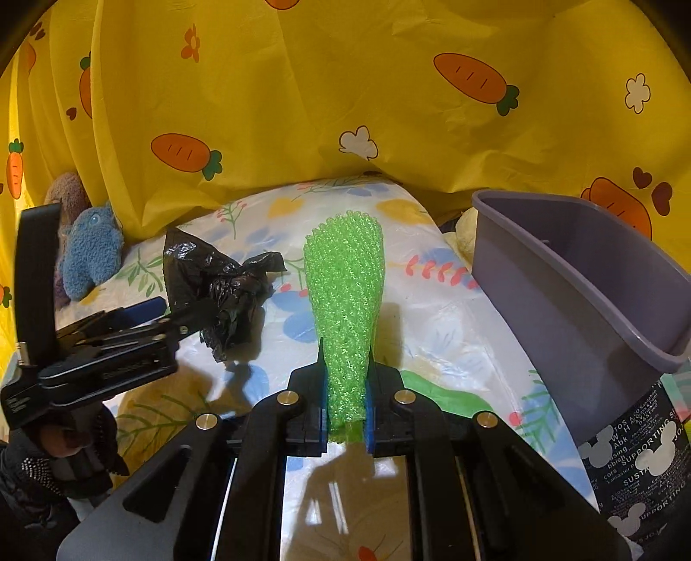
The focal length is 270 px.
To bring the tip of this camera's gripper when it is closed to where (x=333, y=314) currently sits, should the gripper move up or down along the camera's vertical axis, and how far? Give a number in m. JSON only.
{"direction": "up", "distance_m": 0.024}

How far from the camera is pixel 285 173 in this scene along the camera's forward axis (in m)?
0.433

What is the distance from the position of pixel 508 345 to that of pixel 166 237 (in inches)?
12.70

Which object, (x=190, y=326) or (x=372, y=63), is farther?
(x=372, y=63)

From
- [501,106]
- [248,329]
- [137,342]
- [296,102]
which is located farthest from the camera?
[501,106]

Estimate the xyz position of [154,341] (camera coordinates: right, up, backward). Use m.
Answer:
(-0.111, -0.035, -0.125)

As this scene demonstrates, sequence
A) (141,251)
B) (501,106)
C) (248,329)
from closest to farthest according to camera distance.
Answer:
(248,329) < (501,106) < (141,251)

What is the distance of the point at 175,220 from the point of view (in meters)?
0.465

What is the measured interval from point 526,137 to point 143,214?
2.480ft

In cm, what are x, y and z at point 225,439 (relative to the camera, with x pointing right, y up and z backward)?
(-3.4, -4.5, -6.1)

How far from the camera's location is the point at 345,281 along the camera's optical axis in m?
0.116

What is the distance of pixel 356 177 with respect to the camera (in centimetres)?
43.8

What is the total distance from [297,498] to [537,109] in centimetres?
62.3

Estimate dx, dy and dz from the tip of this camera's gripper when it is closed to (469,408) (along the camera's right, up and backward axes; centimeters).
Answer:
(8.1, -4.5, -1.7)

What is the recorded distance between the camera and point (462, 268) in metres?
0.249

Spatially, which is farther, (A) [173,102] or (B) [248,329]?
(A) [173,102]

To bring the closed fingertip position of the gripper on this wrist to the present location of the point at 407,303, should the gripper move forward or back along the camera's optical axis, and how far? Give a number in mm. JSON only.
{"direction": "forward", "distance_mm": 99}

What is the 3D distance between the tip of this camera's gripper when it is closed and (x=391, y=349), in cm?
7.6

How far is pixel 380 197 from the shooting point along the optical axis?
0.373 metres

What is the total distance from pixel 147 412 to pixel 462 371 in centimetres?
26.3

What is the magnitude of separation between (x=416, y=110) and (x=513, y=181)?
0.778 ft

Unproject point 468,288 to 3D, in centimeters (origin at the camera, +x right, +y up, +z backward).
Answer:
(11.5, -0.6, -22.7)

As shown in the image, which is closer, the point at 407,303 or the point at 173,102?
the point at 407,303

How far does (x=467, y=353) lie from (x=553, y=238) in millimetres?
225

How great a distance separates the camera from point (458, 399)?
0.152 meters

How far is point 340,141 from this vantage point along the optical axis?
35.3cm

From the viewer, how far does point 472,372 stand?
0.541 ft
